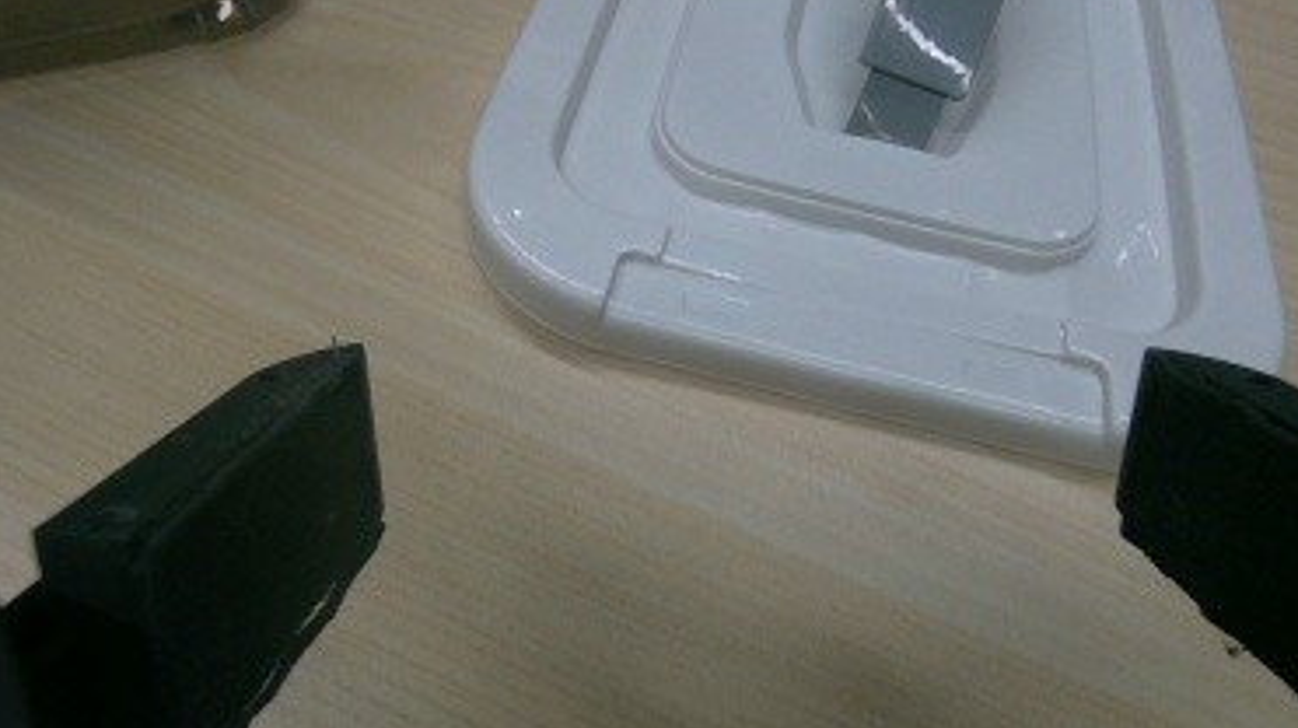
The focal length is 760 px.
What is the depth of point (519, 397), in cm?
14.0
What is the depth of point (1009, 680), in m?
0.122
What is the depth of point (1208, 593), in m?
0.074
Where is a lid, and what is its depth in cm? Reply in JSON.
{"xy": [914, 162], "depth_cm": 16.2}
